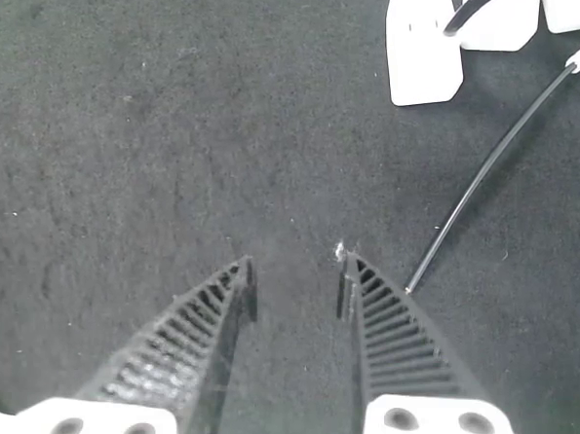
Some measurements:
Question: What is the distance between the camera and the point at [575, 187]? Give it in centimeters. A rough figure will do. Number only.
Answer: 20

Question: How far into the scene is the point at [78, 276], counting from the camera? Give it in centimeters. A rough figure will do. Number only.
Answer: 23

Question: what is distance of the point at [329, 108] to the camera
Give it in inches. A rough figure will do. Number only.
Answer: 9

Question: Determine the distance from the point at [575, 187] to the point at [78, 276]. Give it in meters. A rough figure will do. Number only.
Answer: 0.25

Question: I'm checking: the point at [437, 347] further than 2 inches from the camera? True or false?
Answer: True

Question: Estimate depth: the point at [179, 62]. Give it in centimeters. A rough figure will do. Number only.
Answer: 24

